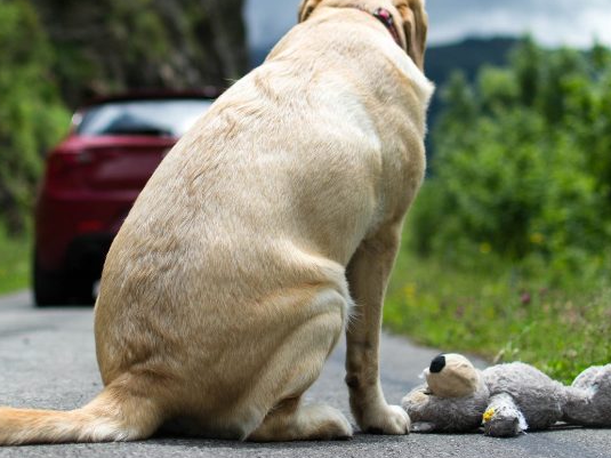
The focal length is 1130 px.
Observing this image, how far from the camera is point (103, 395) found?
3.61m

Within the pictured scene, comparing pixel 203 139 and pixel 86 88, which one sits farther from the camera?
pixel 86 88

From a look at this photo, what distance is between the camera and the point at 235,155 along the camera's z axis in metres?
3.85

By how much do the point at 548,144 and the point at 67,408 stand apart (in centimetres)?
3508

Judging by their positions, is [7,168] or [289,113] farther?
[7,168]

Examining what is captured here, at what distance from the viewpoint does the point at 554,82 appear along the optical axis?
72.5 metres

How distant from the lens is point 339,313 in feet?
12.5

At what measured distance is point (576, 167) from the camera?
600 inches

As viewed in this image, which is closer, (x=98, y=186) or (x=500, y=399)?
(x=500, y=399)

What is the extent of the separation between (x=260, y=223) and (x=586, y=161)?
35.6ft

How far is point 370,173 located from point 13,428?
1538 millimetres

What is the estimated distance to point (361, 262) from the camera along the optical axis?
4.18 meters

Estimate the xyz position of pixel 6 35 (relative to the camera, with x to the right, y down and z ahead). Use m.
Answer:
(-6.52, -4.21, 24.41)

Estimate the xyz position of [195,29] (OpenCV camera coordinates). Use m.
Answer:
(-4.58, -8.35, 47.00)

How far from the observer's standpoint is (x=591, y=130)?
45.3 feet

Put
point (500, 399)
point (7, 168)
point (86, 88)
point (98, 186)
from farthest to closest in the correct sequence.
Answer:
point (86, 88)
point (7, 168)
point (98, 186)
point (500, 399)

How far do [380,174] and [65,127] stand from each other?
78.9 ft

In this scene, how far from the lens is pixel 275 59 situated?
444 cm

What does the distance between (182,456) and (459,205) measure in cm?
2907

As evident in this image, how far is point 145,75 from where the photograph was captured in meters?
36.2

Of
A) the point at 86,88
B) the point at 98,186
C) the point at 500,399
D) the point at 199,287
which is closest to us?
the point at 199,287

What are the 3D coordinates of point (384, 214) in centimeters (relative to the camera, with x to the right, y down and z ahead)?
(29, -5, 417)

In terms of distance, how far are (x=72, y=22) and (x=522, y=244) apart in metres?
15.2
